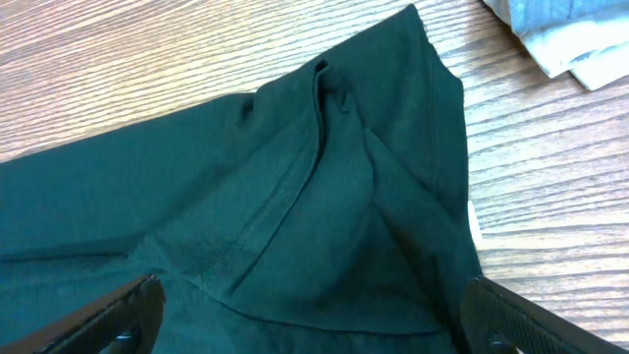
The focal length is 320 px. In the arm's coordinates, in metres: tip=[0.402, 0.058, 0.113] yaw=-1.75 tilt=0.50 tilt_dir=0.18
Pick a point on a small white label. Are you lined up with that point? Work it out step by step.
Small white label: at (474, 221)
Spot straight below the gripper: (345, 237)
Offset right in the picture ≈ 0.079 m
Offset up in the picture ≈ 0.011 m
Picture right, in the arm's axes = (cos(yaw), sin(yaw)) = (cos(-1.75), sin(-1.75)) = (-0.178, -0.984)
Picture up, in the arm's axes = (-sin(yaw), cos(yaw)) = (0.984, -0.178)
Move = offset right × picture right + offset up × picture up = 0.079 × (-0.178, -0.984) + 0.011 × (0.984, -0.178) = (-0.003, -0.080) m
Goal = tip + move = (0.402, 0.058) + (-0.003, -0.080) = (0.399, -0.022) m
Distance to move = √((-0.003)² + (-0.080)²) = 0.080 m
Lined up (within 0.02 m)? 0.080 ≥ 0.02, so no
